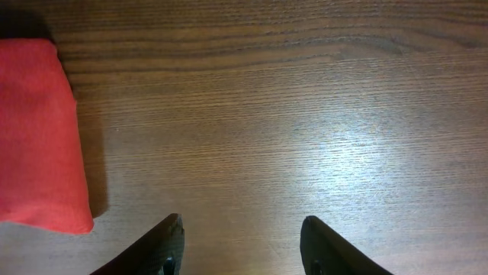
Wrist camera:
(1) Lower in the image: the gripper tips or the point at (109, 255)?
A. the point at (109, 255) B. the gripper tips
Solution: A
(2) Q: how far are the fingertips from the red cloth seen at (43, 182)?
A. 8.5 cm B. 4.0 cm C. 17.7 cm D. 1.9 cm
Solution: C
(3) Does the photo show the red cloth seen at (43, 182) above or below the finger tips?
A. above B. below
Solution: A
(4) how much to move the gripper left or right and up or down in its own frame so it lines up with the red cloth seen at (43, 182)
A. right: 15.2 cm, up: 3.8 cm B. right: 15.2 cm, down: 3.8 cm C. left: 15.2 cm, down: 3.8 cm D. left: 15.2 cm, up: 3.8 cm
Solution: C
